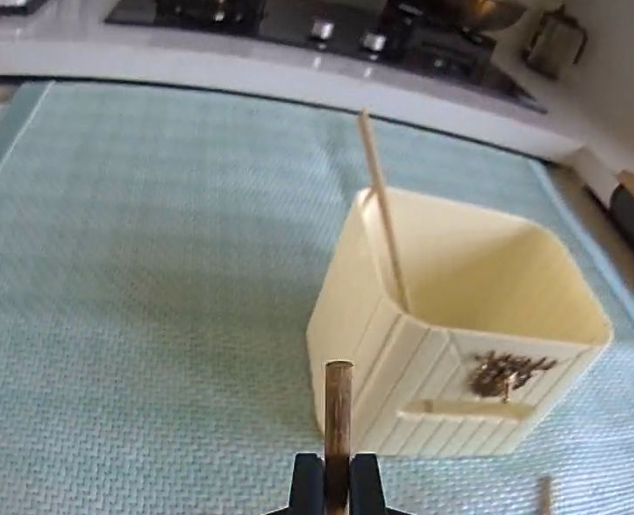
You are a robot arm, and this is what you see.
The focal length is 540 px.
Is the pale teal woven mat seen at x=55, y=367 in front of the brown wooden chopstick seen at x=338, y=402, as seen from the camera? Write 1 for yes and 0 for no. 0
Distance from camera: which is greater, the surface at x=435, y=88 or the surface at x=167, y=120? The surface at x=435, y=88 is further away.
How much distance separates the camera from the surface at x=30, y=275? Approximately 38.6 centimeters.
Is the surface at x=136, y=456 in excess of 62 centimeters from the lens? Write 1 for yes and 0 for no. 0
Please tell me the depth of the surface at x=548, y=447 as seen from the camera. The surface at x=548, y=447 sits about 38.2 centimeters away.
